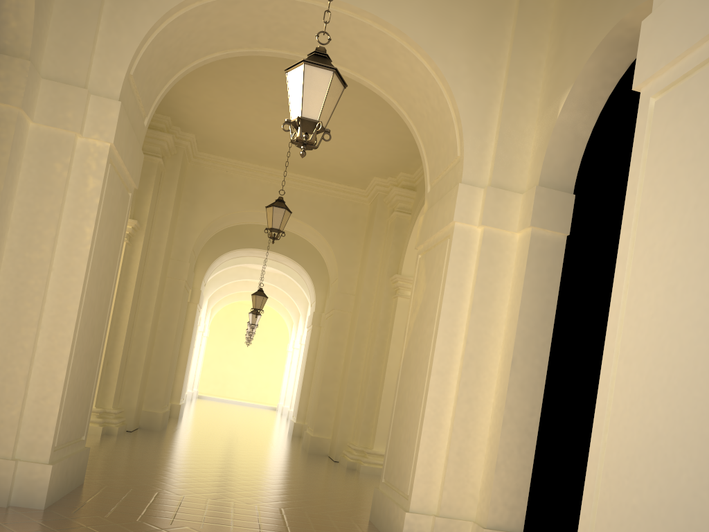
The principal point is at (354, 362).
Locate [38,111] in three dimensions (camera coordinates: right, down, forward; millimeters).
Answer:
(-2969, -2362, 5696)

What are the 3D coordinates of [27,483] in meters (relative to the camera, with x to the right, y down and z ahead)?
(-3.06, 1.13, 5.68)

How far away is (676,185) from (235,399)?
36487 millimetres

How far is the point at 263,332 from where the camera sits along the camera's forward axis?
135ft

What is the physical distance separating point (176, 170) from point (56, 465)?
9179 millimetres

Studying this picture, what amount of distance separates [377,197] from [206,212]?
407 cm

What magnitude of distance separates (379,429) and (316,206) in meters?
5.84

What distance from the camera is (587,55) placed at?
5.78 m

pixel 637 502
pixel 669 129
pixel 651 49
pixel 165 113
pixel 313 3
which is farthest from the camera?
pixel 165 113

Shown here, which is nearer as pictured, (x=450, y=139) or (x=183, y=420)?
(x=450, y=139)

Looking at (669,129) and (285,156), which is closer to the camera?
(669,129)

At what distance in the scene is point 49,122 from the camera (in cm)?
571

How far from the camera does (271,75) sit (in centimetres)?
1016

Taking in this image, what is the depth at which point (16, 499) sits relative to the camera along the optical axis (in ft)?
18.6

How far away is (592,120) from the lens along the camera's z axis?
6.21 metres

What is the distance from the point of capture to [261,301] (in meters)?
17.3

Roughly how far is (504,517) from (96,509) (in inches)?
161

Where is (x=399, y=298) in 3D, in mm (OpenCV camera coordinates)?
(962, -1375, 13057)

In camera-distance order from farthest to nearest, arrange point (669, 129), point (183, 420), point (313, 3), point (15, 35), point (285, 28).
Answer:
point (183, 420) > point (285, 28) > point (313, 3) > point (15, 35) > point (669, 129)

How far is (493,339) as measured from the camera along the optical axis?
6.53m

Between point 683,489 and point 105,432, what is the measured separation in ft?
37.1

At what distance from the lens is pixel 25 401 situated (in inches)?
225

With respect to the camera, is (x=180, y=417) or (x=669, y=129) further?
(x=180, y=417)
